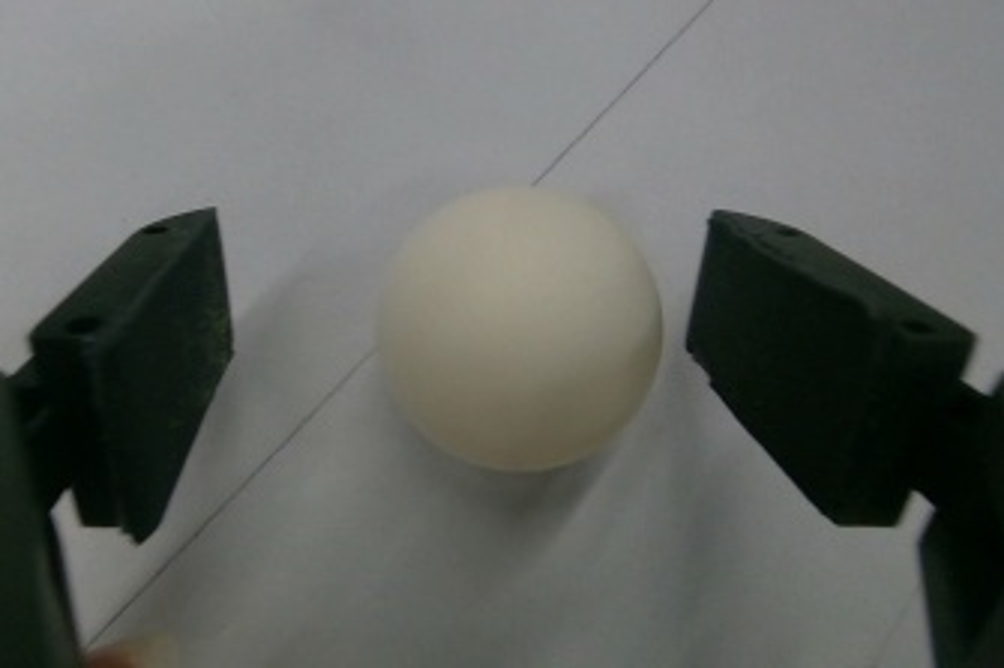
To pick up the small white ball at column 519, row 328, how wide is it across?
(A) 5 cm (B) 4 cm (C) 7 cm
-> B
